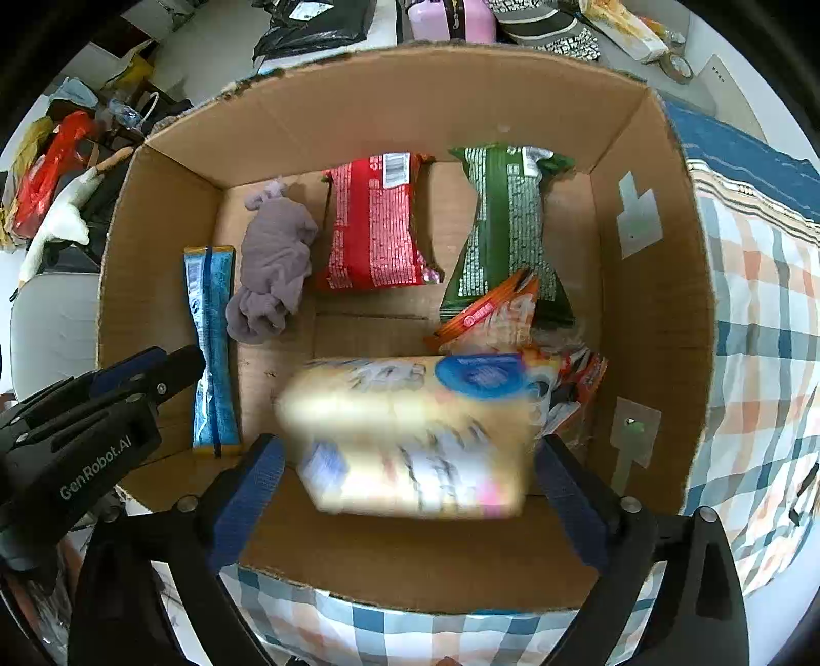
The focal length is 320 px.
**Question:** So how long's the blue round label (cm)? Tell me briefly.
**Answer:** Looks like 3.6 centimetres.

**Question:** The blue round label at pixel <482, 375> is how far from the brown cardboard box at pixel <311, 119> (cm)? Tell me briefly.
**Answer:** About 19.2 centimetres apart.

